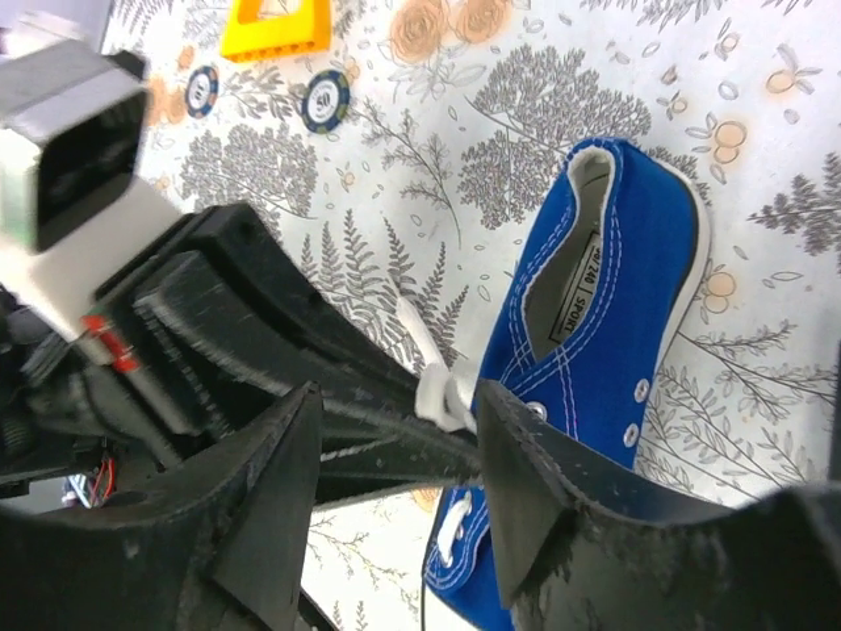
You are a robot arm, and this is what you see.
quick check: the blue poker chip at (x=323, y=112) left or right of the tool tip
left

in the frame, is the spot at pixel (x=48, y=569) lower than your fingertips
yes

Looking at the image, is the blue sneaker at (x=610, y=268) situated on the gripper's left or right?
right

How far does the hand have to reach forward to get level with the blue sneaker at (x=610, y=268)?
2.1 inches

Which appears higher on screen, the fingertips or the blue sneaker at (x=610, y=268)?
the blue sneaker at (x=610, y=268)

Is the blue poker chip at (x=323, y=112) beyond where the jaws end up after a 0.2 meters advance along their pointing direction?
yes

